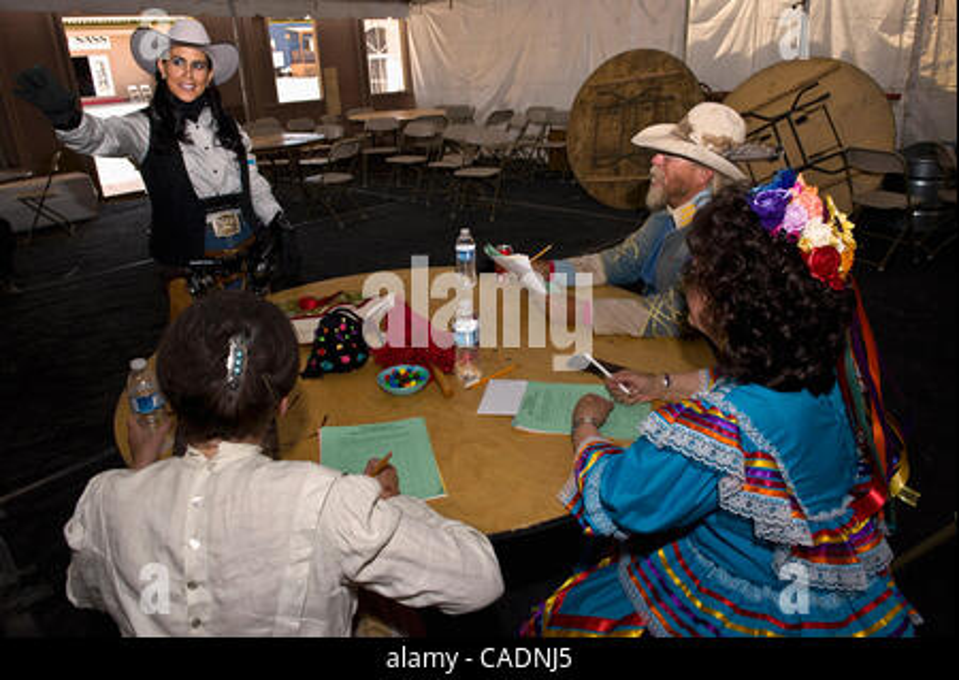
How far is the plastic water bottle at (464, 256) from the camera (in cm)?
258.3
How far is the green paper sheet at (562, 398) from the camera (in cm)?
165.9
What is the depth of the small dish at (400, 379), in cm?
184.0
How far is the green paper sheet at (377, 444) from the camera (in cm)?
151.5
